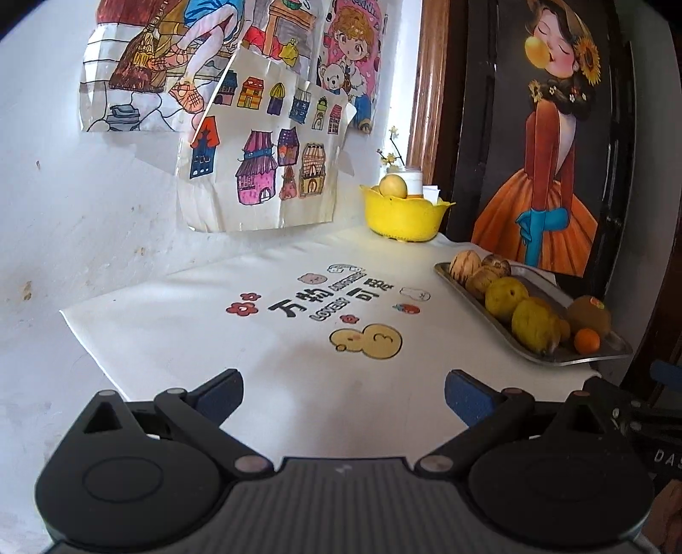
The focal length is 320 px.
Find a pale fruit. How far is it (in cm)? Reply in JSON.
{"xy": [391, 185], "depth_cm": 59.0}
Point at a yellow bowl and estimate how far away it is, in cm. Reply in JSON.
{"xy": [413, 220], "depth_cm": 62.5}
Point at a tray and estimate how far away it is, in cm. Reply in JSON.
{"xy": [533, 279], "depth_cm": 48.6}
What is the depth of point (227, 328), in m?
0.26
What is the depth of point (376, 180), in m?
0.77
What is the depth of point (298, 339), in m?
0.26
